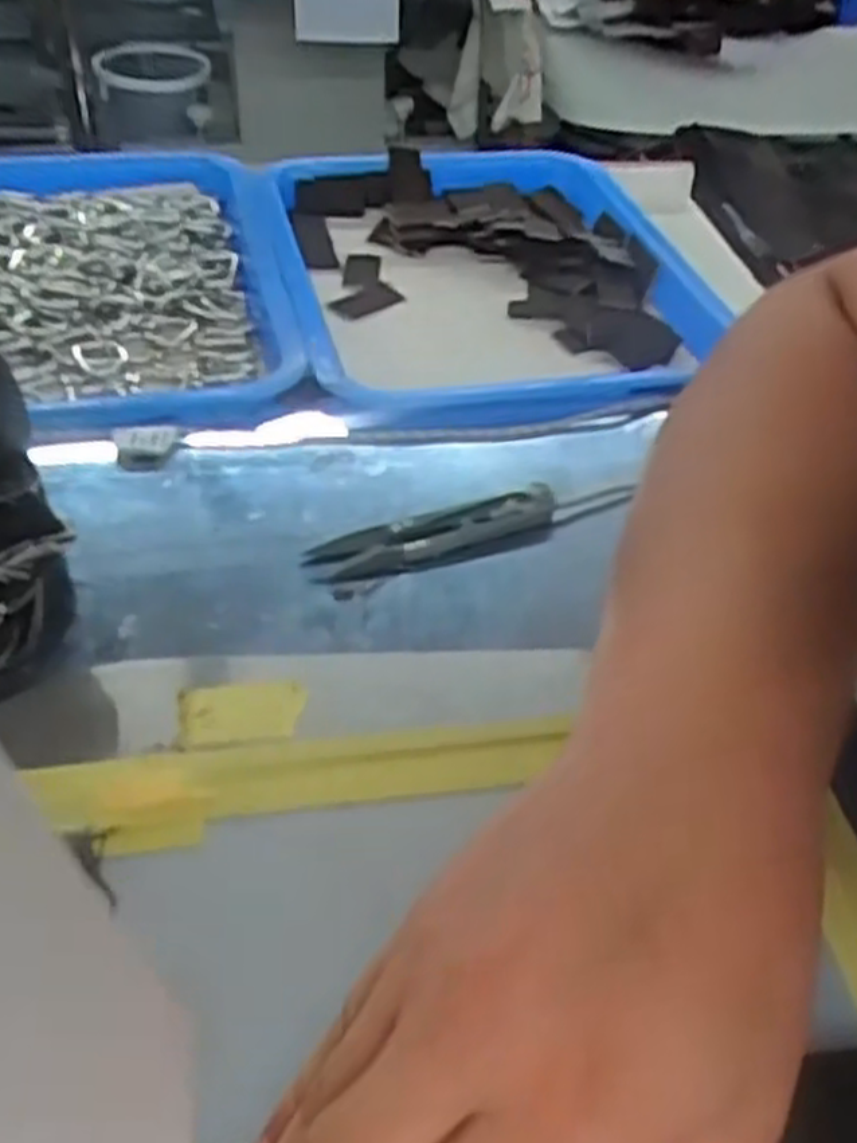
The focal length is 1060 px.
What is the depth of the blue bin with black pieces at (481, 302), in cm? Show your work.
Edge pixels: (293, 311), (732, 311)
Actual span ≈ 24.9 cm
Apparent span = 732 − 293 = 439 px
Distance = focal length × actual span ÷ apparent span = 1060 × 24.9 ÷ 439 = 60.1 cm
